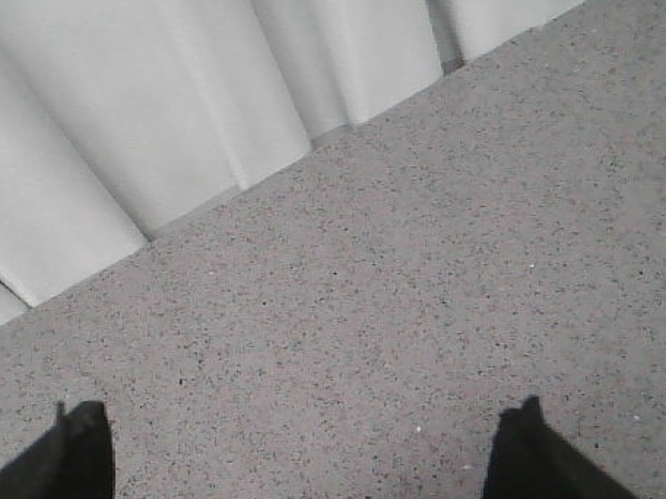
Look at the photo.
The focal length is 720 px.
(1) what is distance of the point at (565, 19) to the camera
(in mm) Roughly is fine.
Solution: 640 millimeters
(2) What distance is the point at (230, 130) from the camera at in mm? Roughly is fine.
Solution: 537 millimeters
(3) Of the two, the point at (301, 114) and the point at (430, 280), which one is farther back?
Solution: the point at (301, 114)
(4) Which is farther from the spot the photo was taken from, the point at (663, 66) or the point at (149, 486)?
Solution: the point at (663, 66)
